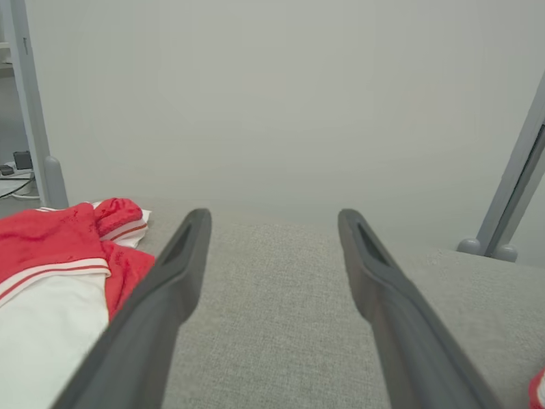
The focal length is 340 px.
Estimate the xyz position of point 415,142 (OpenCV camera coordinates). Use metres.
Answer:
(0.262, -0.113, 0.596)

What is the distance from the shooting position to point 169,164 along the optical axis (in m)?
0.745

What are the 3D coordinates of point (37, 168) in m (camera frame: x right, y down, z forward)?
(-0.594, -0.091, 0.855)

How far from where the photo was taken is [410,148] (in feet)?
1.976

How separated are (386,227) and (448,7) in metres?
0.403

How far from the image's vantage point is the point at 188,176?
74.7 cm

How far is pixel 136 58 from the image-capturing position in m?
0.657

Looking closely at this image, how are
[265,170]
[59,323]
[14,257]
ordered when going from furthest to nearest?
1. [265,170]
2. [14,257]
3. [59,323]

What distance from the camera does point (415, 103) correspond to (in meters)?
0.568

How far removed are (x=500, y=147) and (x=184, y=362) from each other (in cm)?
60.7

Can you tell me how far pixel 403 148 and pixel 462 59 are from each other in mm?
172

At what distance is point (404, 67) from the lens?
21.59 inches

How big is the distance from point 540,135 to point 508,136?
59mm

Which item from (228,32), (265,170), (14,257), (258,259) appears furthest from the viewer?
(265,170)

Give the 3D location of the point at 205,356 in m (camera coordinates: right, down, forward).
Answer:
(-0.045, 0.103, 0.227)

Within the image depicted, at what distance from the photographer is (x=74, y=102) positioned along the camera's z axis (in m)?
0.740

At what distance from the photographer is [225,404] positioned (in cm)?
19.9

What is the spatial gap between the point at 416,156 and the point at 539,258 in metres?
0.327

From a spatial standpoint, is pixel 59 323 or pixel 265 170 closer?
pixel 59 323

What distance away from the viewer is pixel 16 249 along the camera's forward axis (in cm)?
26.1

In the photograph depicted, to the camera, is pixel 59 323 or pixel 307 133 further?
pixel 307 133

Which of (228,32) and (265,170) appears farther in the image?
(265,170)

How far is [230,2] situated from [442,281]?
551 millimetres
